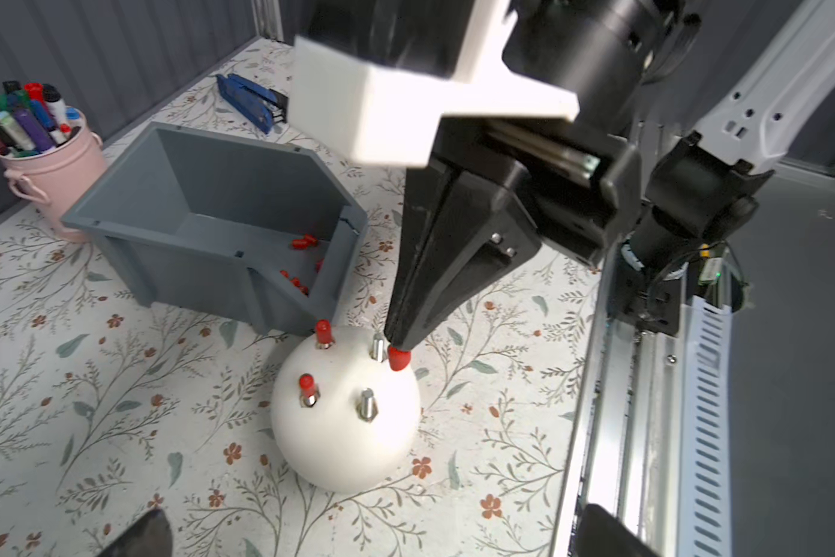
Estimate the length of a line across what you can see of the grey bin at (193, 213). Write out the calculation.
Real size ≈ 26.4 cm
Edges: (84, 194), (356, 258)
Size in the image = √((356 − 84)² + (258 − 194)²) = 279 px
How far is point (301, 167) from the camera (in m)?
0.427
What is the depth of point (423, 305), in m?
0.164
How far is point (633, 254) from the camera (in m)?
0.482
